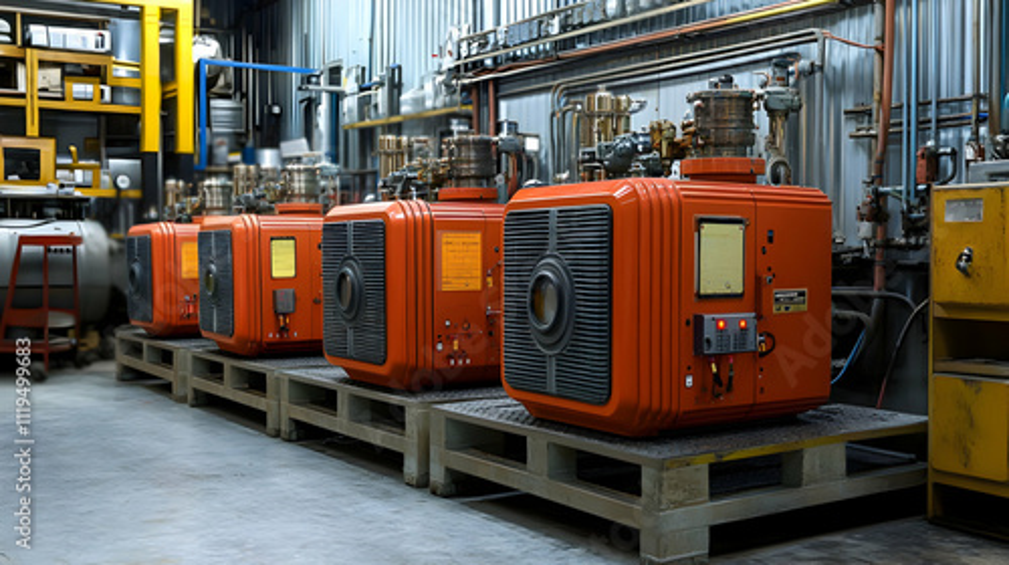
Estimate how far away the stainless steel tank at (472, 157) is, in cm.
566.0
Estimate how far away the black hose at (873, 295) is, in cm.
479.7
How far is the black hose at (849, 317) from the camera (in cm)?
487.1
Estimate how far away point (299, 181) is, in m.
7.660
